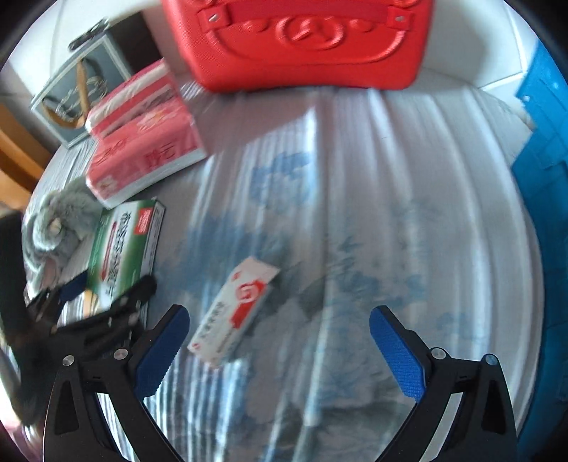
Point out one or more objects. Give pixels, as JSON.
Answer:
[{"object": "red bear case", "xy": [302, 39]}, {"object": "blue panel", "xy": [543, 178]}]

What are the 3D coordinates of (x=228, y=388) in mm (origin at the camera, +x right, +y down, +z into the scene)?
(-42, 116, 138)

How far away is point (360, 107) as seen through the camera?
0.21 metres

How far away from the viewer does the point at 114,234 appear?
0.18 metres

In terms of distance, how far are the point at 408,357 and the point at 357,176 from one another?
153mm

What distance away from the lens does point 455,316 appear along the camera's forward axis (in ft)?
0.42

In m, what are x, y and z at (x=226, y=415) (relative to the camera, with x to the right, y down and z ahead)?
(-0.044, 0.142, 0.129)

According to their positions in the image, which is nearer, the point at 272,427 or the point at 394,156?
the point at 272,427

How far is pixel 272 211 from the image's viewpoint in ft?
0.59

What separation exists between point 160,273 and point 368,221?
0.19m

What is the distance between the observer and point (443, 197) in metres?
0.16

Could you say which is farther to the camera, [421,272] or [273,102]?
[273,102]

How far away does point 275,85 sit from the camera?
226mm

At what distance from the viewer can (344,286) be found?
0.15m

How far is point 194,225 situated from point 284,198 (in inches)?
3.29

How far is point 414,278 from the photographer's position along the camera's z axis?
0.15 meters

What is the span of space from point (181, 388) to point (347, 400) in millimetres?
135
